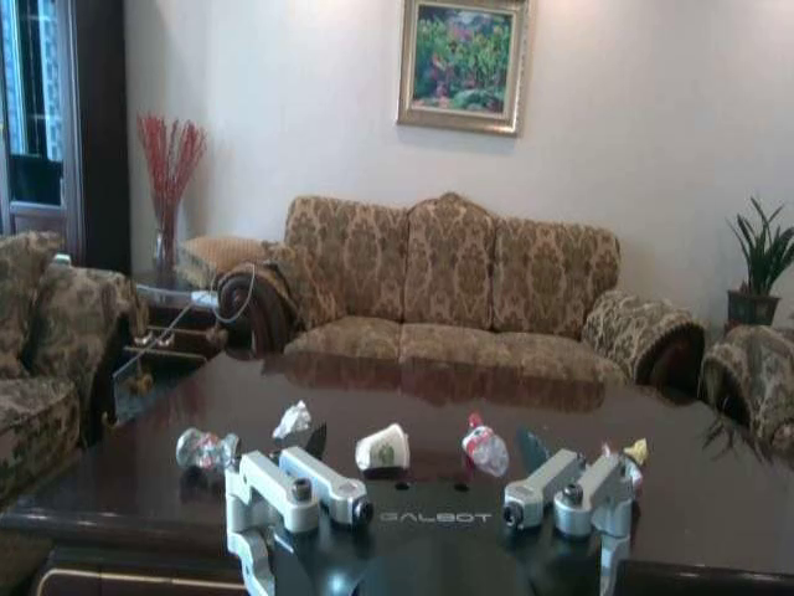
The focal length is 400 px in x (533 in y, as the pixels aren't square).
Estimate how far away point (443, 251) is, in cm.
239.7
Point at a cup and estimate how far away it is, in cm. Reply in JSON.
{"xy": [382, 447], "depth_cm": 80.8}
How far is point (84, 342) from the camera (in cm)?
129.3
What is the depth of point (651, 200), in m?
2.637
